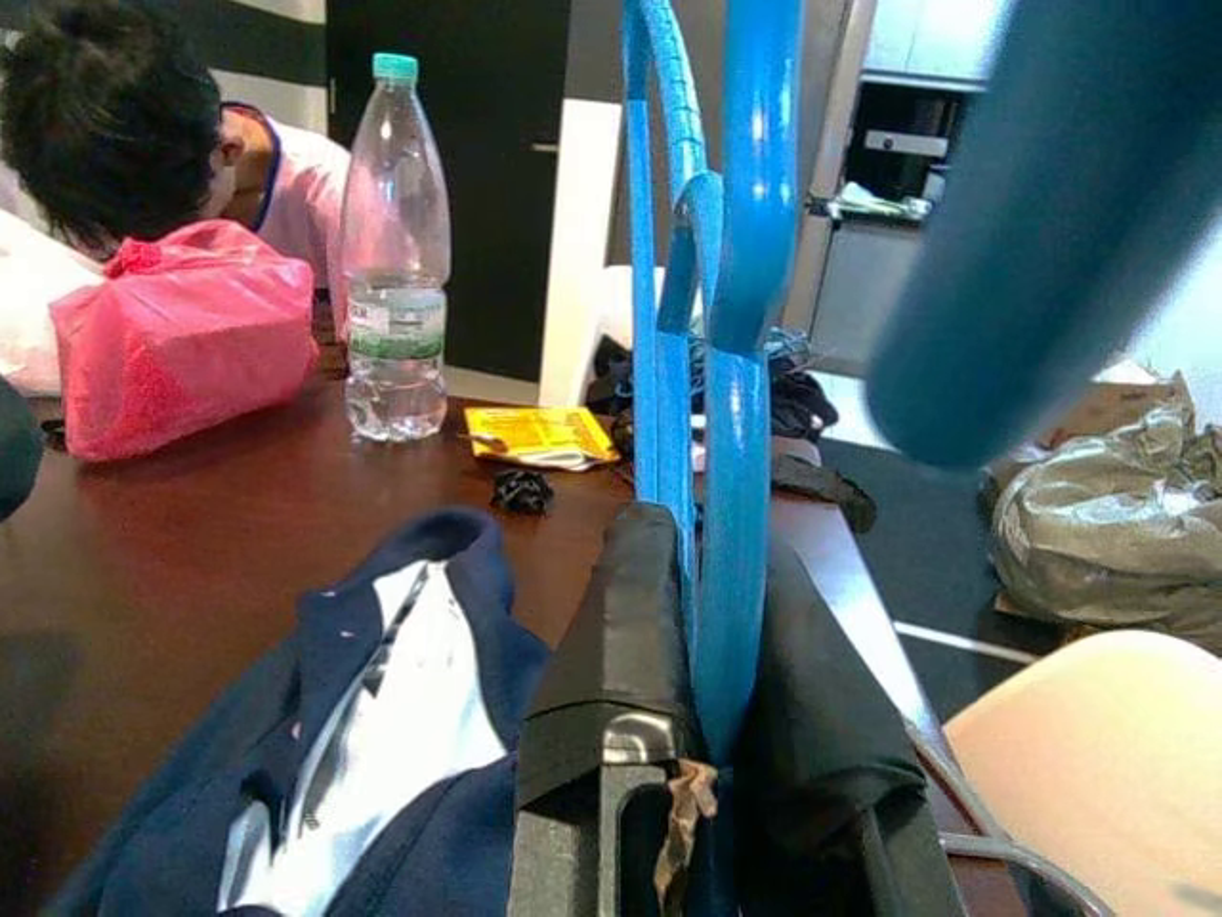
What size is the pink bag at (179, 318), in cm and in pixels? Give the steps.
Actual size ≈ 14.2 cm
Edge pixels: (160, 241), (207, 426)
Size in the image = √((207 - 160)² + (426 - 241)²) = 191 px
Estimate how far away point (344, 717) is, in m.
0.285
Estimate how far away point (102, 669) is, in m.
0.333
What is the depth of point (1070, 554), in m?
1.436
